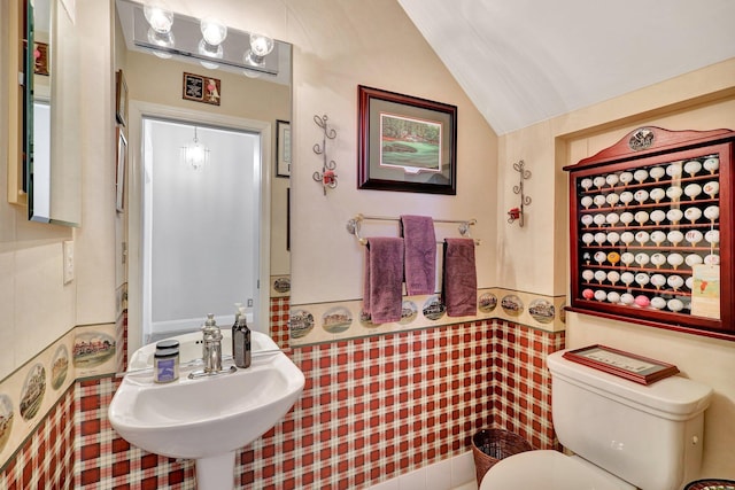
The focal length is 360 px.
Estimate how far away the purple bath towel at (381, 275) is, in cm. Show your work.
Edges: (385, 237), (383, 324)
Actual size: about 38.0 cm
Size in the image = sqrt((385 - 383)^2 + (324 - 237)^2) = 87 px
Distance = focal length * actual size / size in the image = 360 * 38.0 / 87 = 157.2 cm
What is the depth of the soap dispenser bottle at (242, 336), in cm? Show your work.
Edges: (241, 305), (241, 368)
Actual size: about 23.2 cm
Size in the image = 368 - 305 = 63 px
Distance = focal length * actual size / size in the image = 360 * 23.2 / 63 = 132.6 cm
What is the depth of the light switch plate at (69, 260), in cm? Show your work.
Edges: (68, 240), (68, 284)
Actual size: about 13.4 cm
Size in the image = 284 - 240 = 44 px
Distance = focal length * actual size / size in the image = 360 * 13.4 / 44 = 109.6 cm
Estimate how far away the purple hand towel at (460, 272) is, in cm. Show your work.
Edges: (460, 238), (459, 317)
Actual size: about 38.5 cm
Size in the image = sqrt((460 - 459)^2 + (317 - 238)^2) = 79 px
Distance = focal length * actual size / size in the image = 360 * 38.5 / 79 = 175.4 cm
